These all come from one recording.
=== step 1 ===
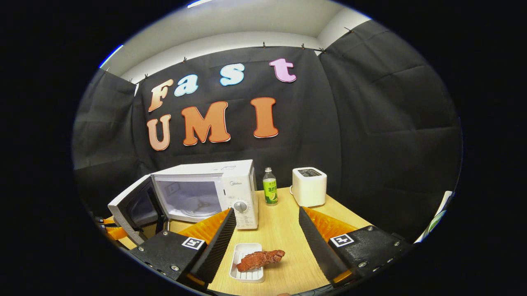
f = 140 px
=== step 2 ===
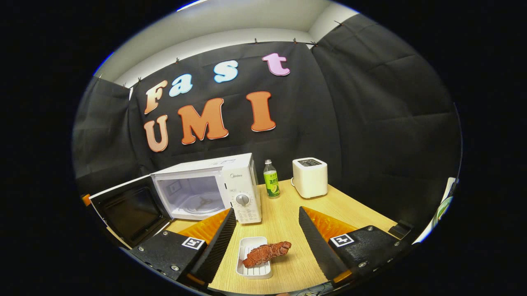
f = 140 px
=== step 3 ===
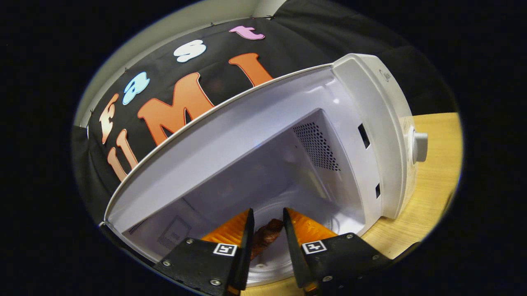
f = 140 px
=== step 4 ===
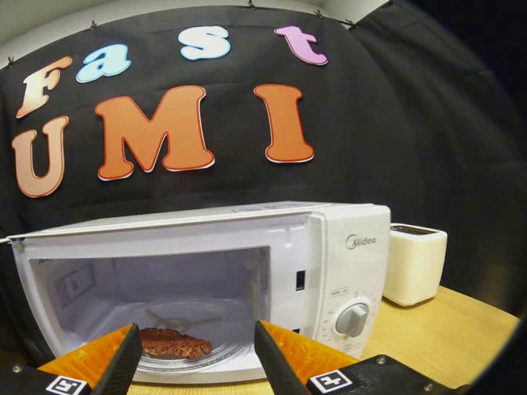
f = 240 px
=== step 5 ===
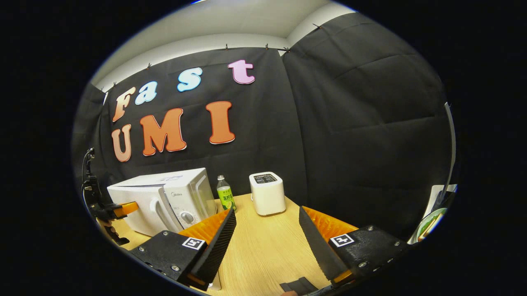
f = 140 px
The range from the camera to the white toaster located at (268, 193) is 475 mm.
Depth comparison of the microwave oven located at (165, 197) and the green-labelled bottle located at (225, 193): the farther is the green-labelled bottle.
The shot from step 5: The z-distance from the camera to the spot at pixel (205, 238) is 75 mm.
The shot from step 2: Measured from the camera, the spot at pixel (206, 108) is 842 mm away.
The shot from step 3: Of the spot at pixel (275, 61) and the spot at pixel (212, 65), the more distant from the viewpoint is the spot at pixel (275, 61).
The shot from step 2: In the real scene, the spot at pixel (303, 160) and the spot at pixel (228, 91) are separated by 748 mm, point to point.
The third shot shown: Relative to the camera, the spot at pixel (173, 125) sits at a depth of 459 mm.
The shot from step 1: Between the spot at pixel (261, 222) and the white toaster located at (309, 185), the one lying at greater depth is the white toaster located at (309, 185).
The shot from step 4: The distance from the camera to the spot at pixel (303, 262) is 204 mm.
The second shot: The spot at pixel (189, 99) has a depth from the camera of 829 mm.
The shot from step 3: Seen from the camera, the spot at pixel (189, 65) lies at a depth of 464 mm.
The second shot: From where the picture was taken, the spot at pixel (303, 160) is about 693 mm away.
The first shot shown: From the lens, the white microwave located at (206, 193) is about 640 mm away.
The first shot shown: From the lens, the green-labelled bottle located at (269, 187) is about 583 mm away.
